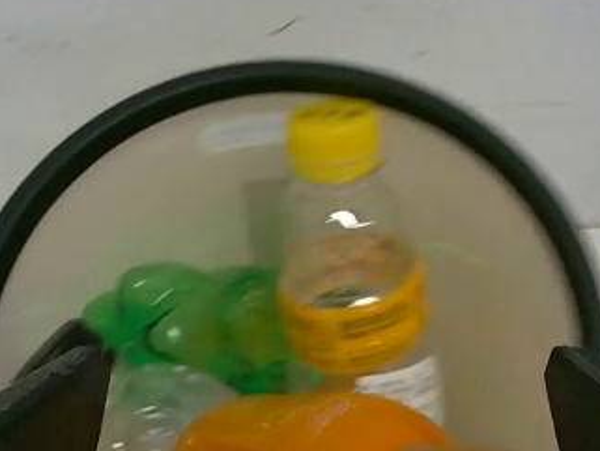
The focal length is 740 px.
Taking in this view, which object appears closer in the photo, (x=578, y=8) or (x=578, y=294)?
(x=578, y=294)

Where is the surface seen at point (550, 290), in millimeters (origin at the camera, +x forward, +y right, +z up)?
(225, 78, -20)

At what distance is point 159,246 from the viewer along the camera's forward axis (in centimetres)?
28.8

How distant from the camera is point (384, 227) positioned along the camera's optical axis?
0.873ft

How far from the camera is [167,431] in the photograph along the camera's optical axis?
9.14 inches

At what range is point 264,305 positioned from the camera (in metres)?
0.298

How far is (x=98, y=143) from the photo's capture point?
24.7 centimetres

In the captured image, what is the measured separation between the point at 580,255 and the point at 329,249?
8.6cm

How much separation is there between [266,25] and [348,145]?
94mm

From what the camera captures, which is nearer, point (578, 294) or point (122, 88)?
point (578, 294)

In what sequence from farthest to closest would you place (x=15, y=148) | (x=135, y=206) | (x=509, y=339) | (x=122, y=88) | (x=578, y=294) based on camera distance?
(x=15, y=148) > (x=122, y=88) > (x=135, y=206) > (x=509, y=339) > (x=578, y=294)

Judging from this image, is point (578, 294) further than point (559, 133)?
No

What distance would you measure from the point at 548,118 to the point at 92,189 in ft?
0.805

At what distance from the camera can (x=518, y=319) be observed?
9.49 inches

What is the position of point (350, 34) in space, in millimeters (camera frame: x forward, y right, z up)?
(325, 22, 83)

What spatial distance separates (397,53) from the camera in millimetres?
337

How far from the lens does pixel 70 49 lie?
32.3 centimetres

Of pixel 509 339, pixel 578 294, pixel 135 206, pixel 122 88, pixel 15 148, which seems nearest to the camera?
pixel 578 294

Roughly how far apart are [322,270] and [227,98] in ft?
0.226

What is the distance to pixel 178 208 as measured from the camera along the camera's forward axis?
0.284 m

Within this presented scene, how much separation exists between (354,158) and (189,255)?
88 millimetres

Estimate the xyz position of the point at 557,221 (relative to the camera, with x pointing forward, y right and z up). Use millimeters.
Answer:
(224, 80, 1)

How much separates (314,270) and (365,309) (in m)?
0.023
